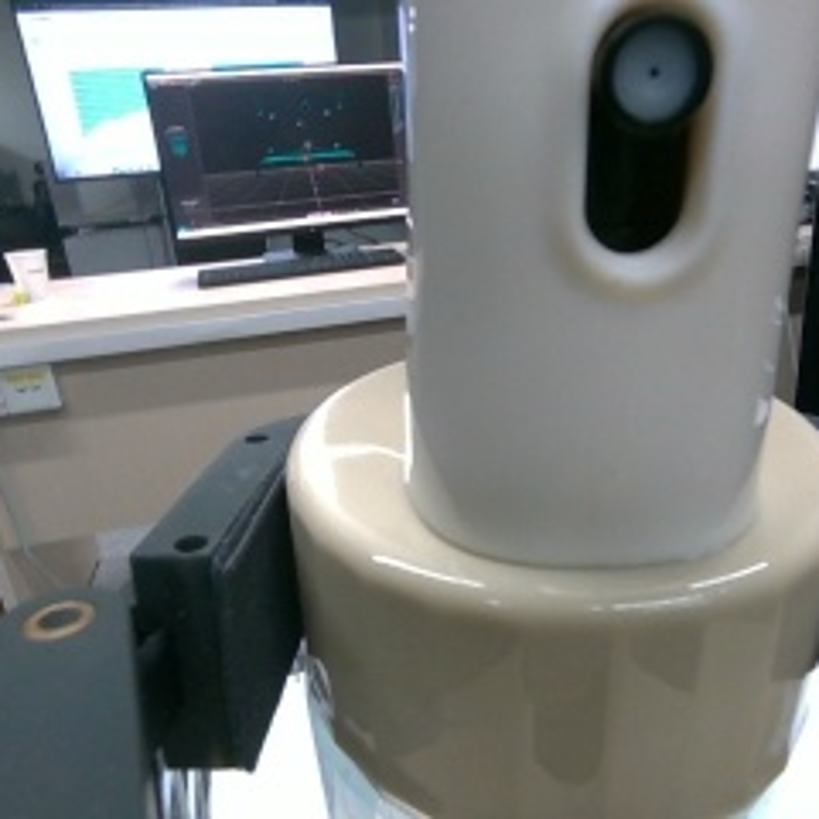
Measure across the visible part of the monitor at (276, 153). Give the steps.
Actual span ~ 33.4 cm
Opposite edges: (273, 69), (280, 232)
Span in the image = sqrt((280 - 273)**2 + (232 - 69)**2) = 163 px
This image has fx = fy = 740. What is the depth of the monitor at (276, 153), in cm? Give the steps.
Depth = focal length * actual span / span in the image = 740 * 33.4 / 163 = 151.6 cm
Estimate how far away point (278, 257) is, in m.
1.647
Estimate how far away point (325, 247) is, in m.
1.724
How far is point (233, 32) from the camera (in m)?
3.479
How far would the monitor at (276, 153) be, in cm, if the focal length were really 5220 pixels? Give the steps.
Depth = focal length * actual span / span in the image = 5220 * 33.4 / 163 = 1069.6 cm
